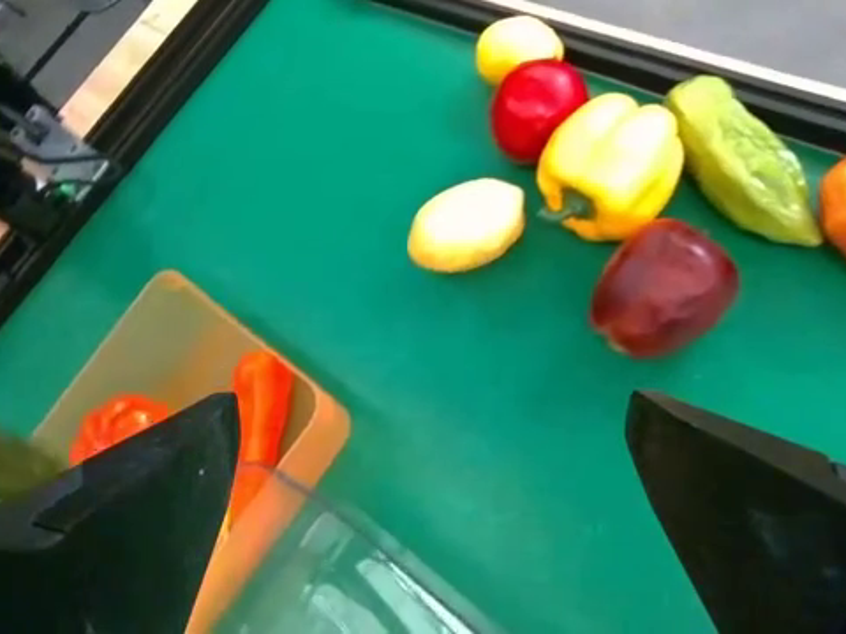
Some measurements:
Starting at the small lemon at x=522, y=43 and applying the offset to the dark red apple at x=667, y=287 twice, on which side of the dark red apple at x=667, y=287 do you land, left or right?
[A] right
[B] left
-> [A] right
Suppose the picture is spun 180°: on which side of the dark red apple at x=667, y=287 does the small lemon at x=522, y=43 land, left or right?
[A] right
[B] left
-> [A] right
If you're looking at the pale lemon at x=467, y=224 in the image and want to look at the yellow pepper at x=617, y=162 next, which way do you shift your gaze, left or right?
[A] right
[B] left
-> [A] right
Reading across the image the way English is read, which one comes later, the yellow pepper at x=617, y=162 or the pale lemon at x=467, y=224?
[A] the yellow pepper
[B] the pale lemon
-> [A] the yellow pepper
